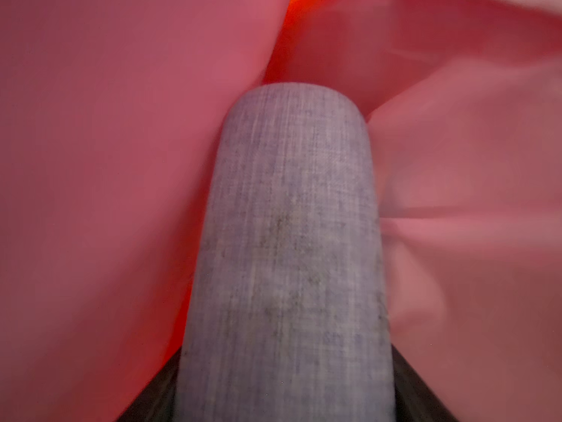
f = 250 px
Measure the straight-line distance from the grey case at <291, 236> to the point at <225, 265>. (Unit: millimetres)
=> 20 millimetres
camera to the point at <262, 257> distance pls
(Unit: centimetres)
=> 7.1 centimetres
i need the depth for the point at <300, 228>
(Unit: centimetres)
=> 7.2 centimetres
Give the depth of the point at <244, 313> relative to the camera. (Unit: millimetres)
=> 67 millimetres
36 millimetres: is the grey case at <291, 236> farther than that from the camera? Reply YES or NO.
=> YES
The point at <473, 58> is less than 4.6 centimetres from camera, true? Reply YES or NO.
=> NO
